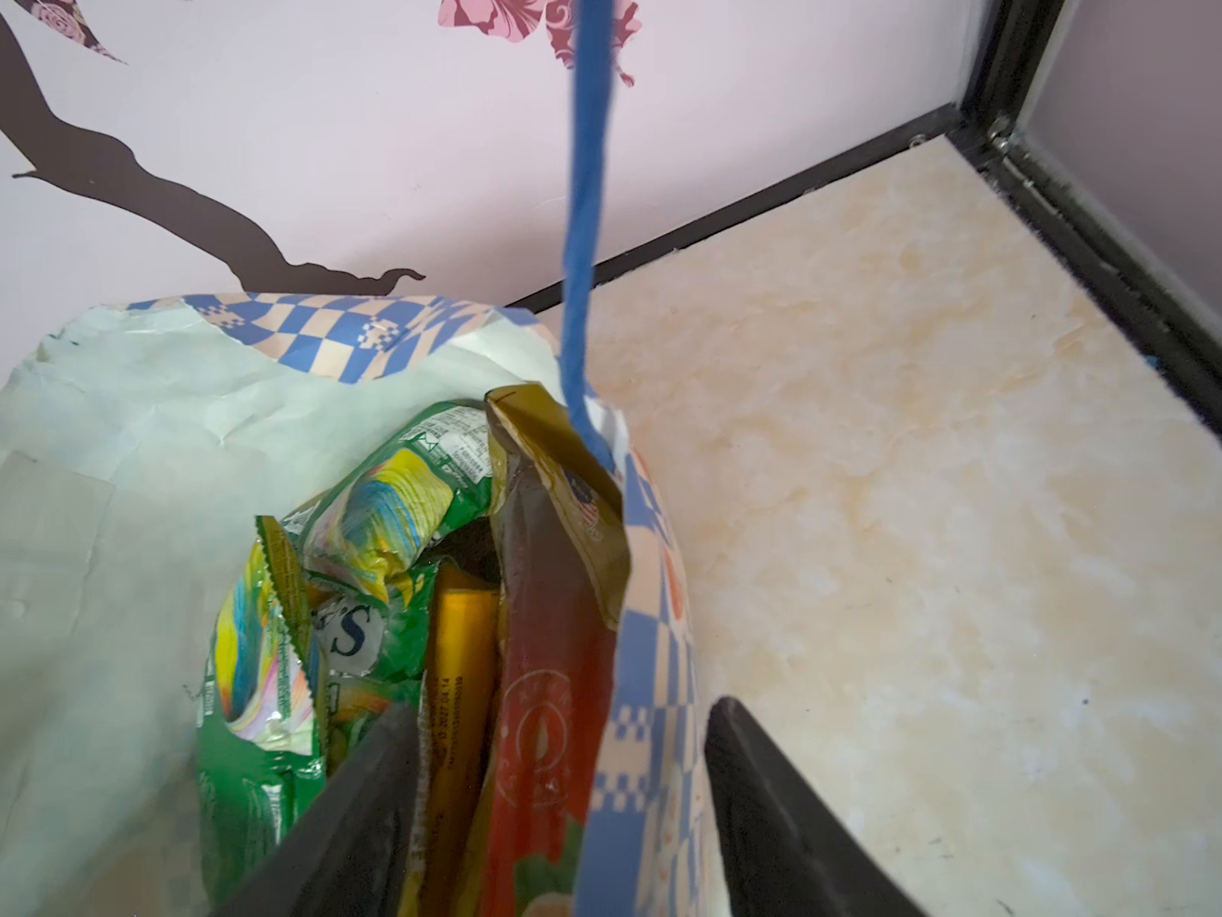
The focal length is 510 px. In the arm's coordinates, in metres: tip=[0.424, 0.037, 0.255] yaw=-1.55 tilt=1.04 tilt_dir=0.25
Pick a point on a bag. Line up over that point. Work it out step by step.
Bag: at (150, 434)
Where the gripper would land: (722, 755)
Offset right in the picture ≈ -0.215 m
Offset up in the picture ≈ 0.117 m
Picture right, in the arm's axes = (cos(yaw), sin(yaw)) = (cos(-1.55), sin(-1.55)) = (0.021, -1.000)
Picture up, in the arm's axes = (-sin(yaw), cos(yaw)) = (1.000, 0.021)
Move = offset right * picture right + offset up * picture up = -0.215 * (0.021, -1.000) + 0.117 * (1.000, 0.021) = (0.112, 0.217) m
New position = tip + move = (0.424, 0.037) + (0.112, 0.217) = (0.536, 0.254) m
Distance to move = sqrt(0.112^2 + 0.217^2) = 0.244 m
Lined up to begin with (within 0.02 m)? 0.244 >= 0.02, so no
